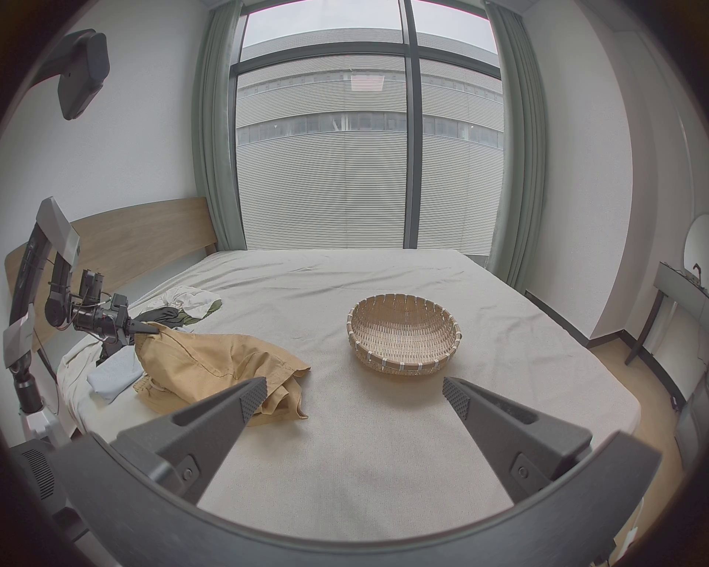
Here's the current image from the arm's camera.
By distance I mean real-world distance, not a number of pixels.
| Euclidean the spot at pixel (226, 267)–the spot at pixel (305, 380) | 100.7 cm |
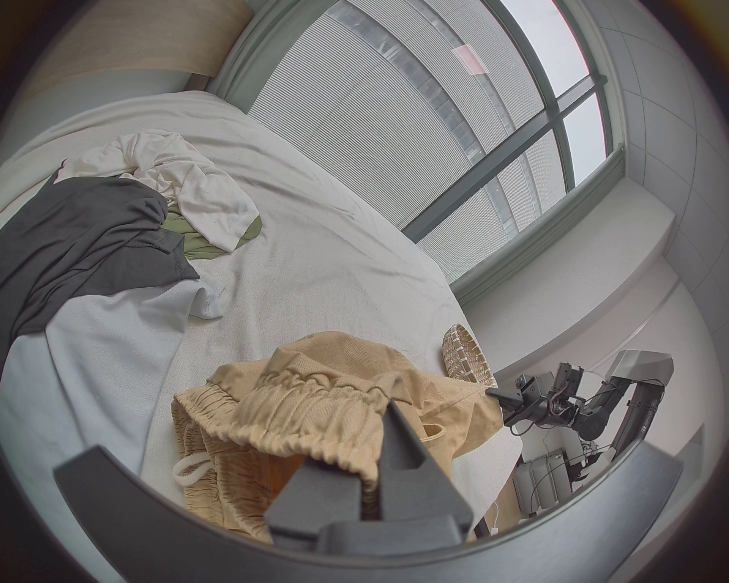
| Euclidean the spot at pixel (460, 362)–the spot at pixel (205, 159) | 71.5 cm |
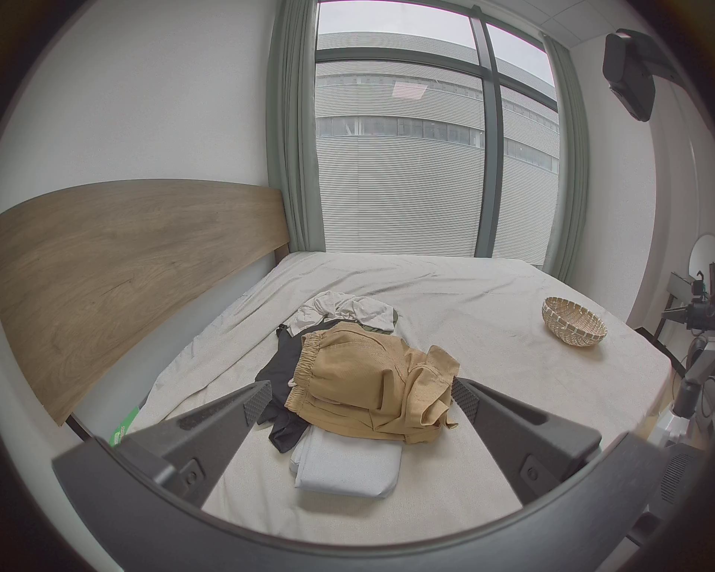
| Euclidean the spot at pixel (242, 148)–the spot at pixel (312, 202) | 57.2 cm |
